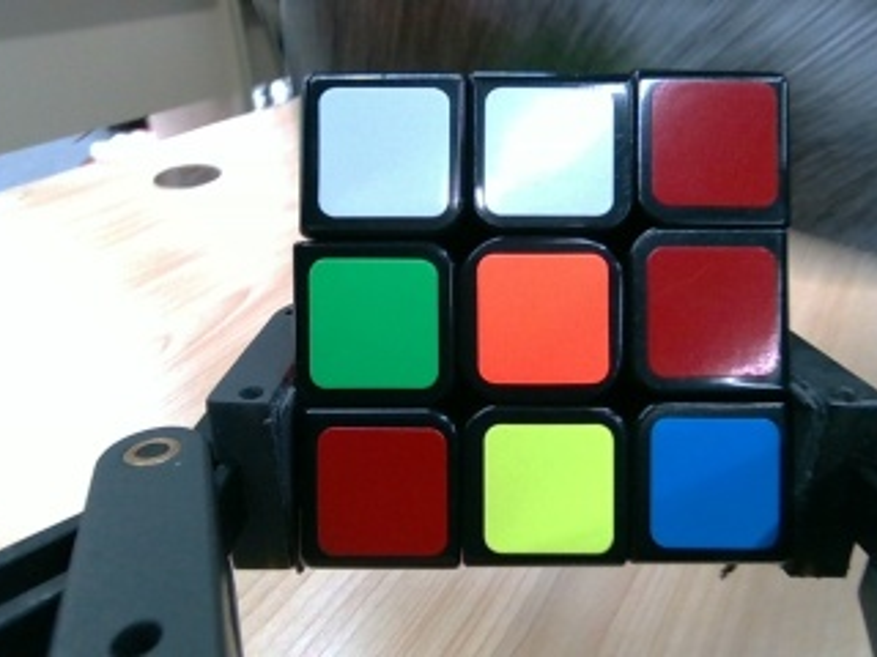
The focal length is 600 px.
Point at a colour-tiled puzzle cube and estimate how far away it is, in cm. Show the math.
Position in the image: (541, 255)
Endpoints: (542, 75), (542, 562)
Size in pixels = 562 - 75 = 487 px
Actual size ≈ 6.3 cm
Depth = focal length * actual size / size in pixels = 600 * 6.3 / 487 = 7.8 cm
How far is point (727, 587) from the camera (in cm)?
18.6
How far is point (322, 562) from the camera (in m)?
0.080
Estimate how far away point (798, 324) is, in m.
0.303
